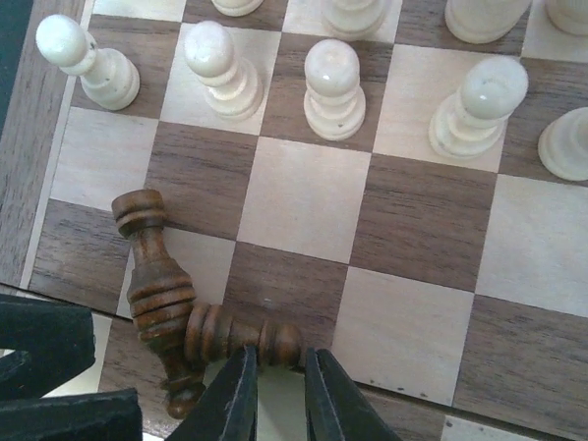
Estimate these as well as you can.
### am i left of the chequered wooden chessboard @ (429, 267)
yes

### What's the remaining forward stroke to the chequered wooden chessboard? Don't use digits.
one centimetre

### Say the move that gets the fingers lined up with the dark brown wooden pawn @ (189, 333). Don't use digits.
two centimetres left, one centimetre up

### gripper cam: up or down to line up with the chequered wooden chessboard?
up

